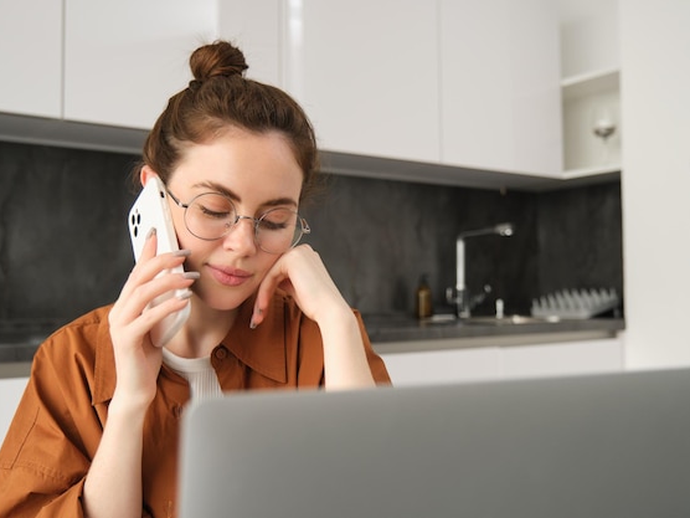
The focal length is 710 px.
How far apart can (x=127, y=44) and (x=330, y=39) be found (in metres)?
0.67

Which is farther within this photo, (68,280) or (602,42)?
(602,42)

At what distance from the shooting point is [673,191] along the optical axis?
253 centimetres

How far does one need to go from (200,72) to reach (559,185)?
2.36 m

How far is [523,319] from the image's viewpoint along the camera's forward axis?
3.00 metres

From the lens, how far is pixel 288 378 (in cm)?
111

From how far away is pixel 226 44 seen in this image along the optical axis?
119cm

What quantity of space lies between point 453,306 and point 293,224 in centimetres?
202

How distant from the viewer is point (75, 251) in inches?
87.3

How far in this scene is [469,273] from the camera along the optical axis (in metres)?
3.13

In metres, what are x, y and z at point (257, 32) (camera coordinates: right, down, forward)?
(-0.27, -0.70, 2.17)

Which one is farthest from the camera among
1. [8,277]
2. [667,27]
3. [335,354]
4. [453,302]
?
[453,302]

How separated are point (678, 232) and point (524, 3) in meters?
1.10

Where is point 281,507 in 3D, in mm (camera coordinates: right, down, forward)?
(-33, 128, 365)

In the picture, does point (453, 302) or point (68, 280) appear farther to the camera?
point (453, 302)

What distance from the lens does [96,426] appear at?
94cm

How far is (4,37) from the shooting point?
1786mm

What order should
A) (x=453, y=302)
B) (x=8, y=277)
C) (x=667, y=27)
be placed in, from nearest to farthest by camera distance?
(x=8, y=277)
(x=667, y=27)
(x=453, y=302)

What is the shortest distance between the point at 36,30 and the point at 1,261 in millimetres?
692

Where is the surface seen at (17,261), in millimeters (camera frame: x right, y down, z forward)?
(-980, 7, 2126)

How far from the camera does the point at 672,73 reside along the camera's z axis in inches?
99.9

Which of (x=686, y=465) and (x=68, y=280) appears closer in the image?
(x=686, y=465)

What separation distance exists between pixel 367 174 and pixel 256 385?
73.1 inches
